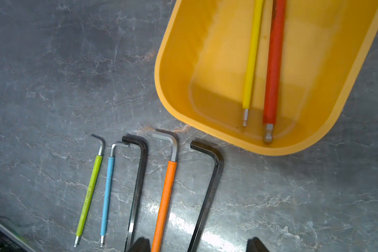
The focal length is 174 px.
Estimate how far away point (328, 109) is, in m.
0.14
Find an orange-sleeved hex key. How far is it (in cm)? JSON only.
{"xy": [164, 208], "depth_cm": 22.6}
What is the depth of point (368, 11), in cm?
14.3
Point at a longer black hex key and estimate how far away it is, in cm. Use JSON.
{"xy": [203, 208], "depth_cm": 21.4}
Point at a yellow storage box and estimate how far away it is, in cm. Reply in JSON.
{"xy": [174, 79], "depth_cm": 19.5}
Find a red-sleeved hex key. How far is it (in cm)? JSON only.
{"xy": [273, 79], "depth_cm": 19.0}
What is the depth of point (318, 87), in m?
0.18
